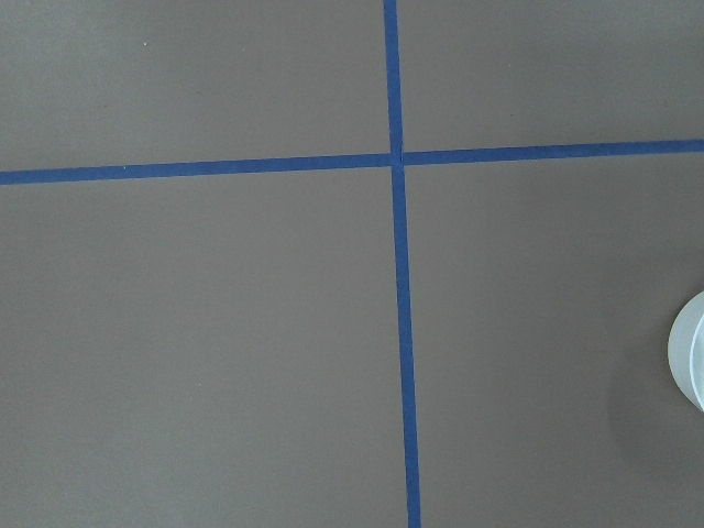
| pixel 532,501 depth from viewpoint | 38.7 centimetres |
| depth of pixel 543,332 | 38.6 centimetres |
| distance from camera to pixel 166,497 | 38.7 centimetres |
| sensor-to-pixel 37,465 distance | 38.7 centimetres |
